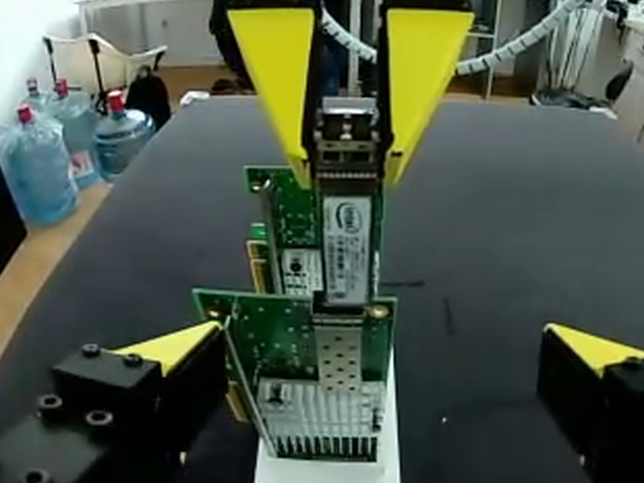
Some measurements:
(1) Is the spot at pixel <406, 407> farther from the camera than the spot at pixel <266, 370>?
Solution: Yep
(2) Between the spot at pixel <266, 370> and the spot at pixel <584, 23>, how far is it?
Solution: 250.1 cm
(3) How far is the spot at pixel <425, 202> from where the picture was taken?
Solution: 42.6 cm
(4) What's the depth to the spot at pixel <415, 204>?
Solution: 42.4 cm
